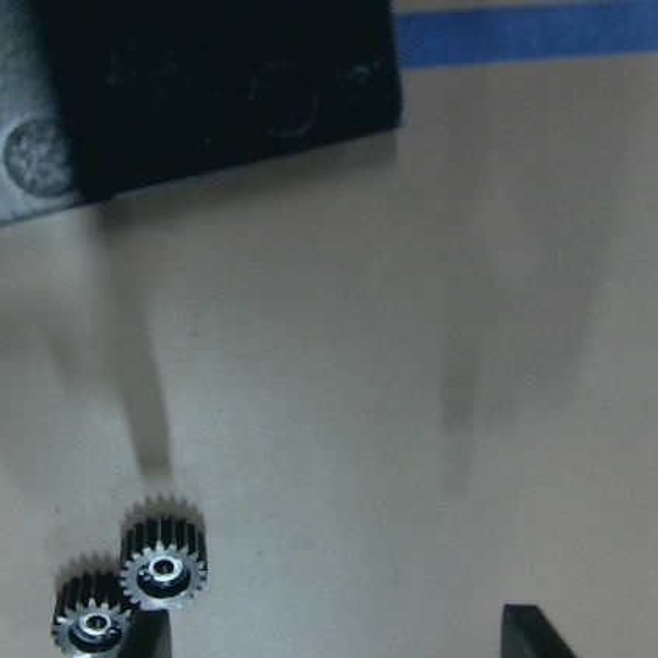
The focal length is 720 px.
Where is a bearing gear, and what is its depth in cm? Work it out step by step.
Pixel: (164, 554)
Endpoints: (123, 566), (205, 559)
Span in pixels = √((205 − 123)² + (566 − 559)²) = 82 px
Physical span ≈ 2.0 cm
Depth = focal length × physical span / span in pixels = 720 × 2.0 / 82 = 17.6 cm
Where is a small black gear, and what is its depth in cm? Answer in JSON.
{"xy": [91, 610], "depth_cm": 18.0}
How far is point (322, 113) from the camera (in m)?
0.13
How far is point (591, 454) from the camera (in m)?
0.19
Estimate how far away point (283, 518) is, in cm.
18.7
